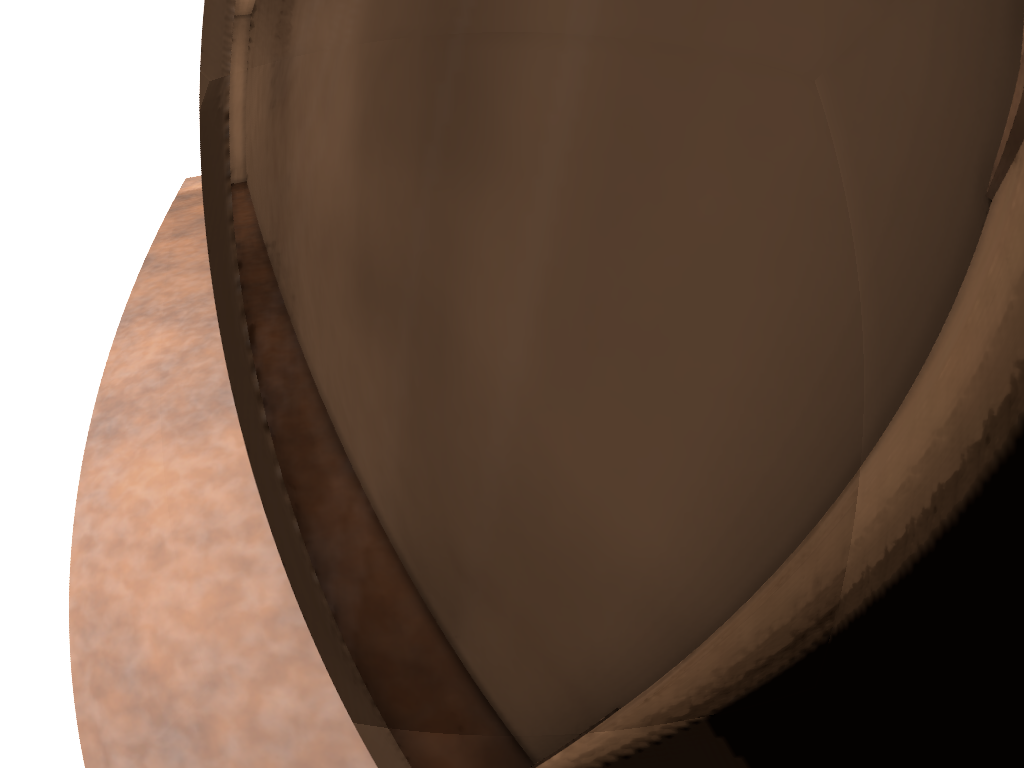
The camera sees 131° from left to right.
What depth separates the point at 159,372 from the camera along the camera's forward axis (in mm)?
888

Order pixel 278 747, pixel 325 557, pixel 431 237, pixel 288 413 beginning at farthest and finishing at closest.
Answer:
pixel 288 413
pixel 325 557
pixel 278 747
pixel 431 237

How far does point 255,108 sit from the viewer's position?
1.580m

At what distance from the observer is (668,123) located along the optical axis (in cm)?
12.6

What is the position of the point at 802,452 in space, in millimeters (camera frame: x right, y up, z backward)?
(89, -21, -116)

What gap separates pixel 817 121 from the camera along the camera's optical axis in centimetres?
8.6

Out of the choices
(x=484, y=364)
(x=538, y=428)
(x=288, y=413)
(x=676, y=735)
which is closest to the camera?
(x=676, y=735)

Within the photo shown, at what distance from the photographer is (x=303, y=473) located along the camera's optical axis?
2.422ft

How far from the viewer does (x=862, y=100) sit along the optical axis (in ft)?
0.241

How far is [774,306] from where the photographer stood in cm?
11.5

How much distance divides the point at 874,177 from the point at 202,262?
6.481ft

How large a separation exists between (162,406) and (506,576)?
3.039 feet

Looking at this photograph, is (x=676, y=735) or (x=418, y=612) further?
(x=418, y=612)

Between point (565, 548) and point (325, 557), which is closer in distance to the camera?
point (565, 548)

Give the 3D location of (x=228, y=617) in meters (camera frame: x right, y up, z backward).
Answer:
(-0.403, -0.332, -0.488)

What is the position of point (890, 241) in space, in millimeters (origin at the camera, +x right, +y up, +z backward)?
(96, 36, -81)

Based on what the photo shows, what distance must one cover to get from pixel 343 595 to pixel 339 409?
1.050 feet

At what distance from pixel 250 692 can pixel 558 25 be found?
2.318 ft

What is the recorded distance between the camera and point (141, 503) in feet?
1.944

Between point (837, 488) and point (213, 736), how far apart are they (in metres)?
0.664

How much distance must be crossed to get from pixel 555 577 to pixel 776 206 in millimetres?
232

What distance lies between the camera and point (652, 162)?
137 mm

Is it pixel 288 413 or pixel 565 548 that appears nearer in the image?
pixel 565 548
